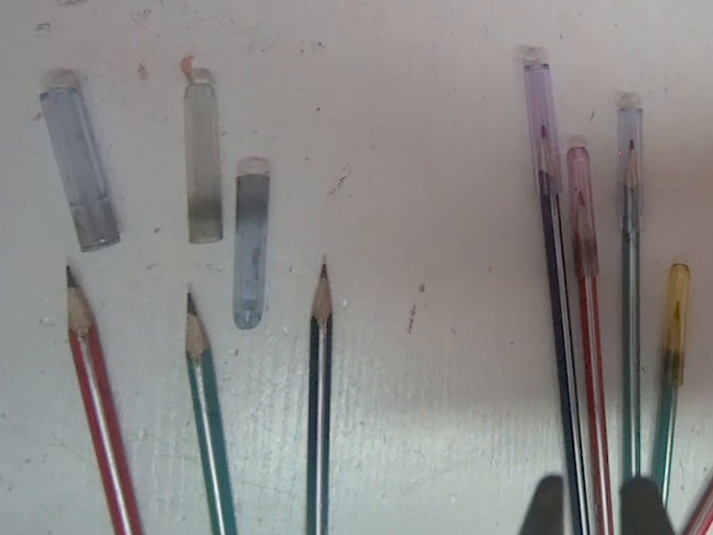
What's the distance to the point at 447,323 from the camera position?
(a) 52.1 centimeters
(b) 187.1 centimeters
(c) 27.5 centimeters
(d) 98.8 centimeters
c

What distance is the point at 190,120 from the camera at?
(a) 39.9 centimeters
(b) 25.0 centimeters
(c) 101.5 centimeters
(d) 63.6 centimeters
b

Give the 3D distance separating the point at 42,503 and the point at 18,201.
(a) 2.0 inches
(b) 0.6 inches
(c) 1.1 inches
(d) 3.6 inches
d

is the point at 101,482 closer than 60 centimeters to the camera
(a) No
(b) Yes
b

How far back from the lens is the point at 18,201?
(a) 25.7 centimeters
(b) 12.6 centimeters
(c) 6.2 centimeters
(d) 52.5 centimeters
a

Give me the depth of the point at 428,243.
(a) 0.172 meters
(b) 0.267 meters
b

